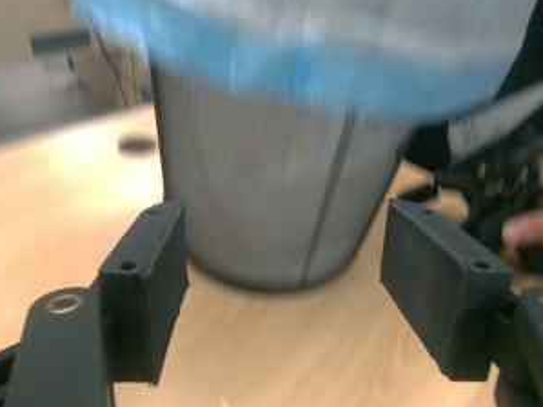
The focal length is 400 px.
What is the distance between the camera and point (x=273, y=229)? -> From the lens, point (x=273, y=229) is about 29 cm away.
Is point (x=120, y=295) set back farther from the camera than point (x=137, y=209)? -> no
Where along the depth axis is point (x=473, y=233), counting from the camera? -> In camera coordinates, point (x=473, y=233) has a depth of 35 cm.
